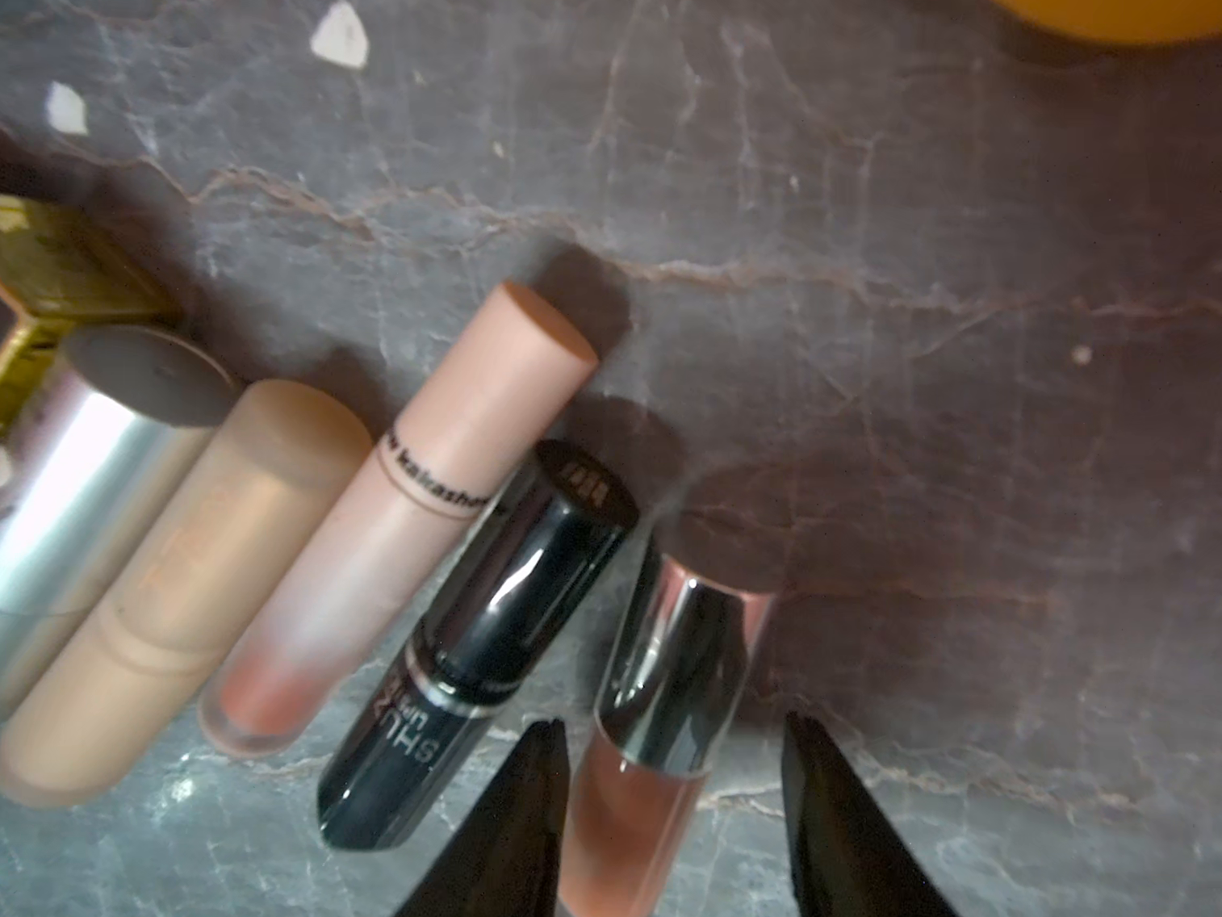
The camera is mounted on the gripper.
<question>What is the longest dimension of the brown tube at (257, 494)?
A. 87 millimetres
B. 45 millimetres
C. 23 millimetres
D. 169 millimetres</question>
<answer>A. 87 millimetres</answer>
